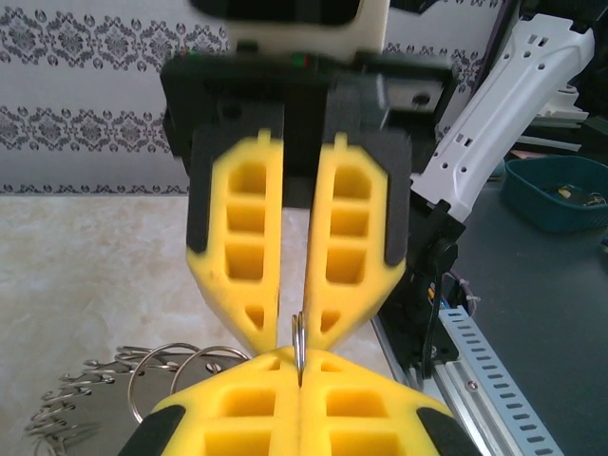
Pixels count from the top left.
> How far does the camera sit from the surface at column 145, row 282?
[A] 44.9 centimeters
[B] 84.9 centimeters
A
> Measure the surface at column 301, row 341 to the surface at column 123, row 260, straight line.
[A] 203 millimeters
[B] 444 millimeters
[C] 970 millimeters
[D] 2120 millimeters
B
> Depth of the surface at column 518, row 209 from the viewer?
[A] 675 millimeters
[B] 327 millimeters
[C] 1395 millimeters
A
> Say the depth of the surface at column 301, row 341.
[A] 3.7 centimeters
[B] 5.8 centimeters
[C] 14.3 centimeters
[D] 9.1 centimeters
D
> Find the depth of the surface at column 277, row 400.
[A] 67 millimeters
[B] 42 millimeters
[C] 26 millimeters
A
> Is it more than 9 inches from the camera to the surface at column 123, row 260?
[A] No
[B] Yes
B
